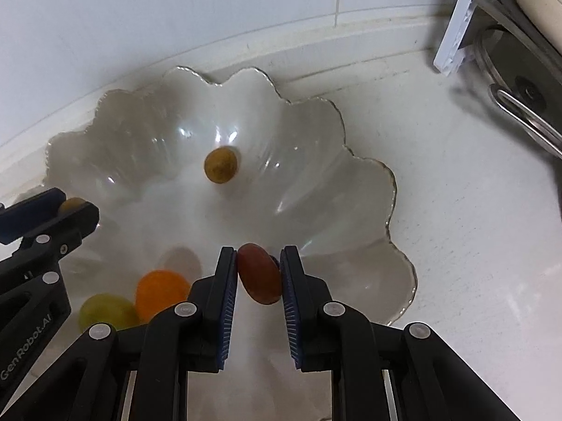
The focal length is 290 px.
Pushing the oval reddish-brown fruit @ <257, 270> in a straight line until it touches the small orange fruit @ <162, 289>: which way does the oval reddish-brown fruit @ <257, 270> travel in the camera's view, left or right?
left
If the camera's view of one object were obstructed by the other after lining them up, which would be getting obstructed, the small orange fruit @ <162, 289> or the oval reddish-brown fruit @ <257, 270>?
the small orange fruit
Nudge the oval reddish-brown fruit @ <257, 270> a little rightward in the picture: are the small orange fruit @ <162, 289> and the oval reddish-brown fruit @ <257, 270> then closer together or further apart?
further apart
